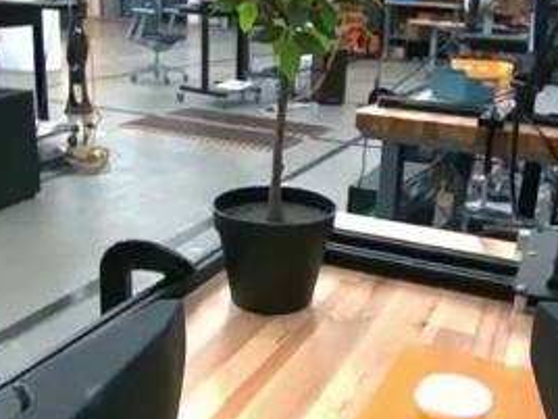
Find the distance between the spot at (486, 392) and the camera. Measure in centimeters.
41.5 cm
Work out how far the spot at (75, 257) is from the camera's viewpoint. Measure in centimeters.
306.4 cm
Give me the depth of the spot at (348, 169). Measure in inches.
158.9 in
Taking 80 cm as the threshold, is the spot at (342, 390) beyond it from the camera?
no
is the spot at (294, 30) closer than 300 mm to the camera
no
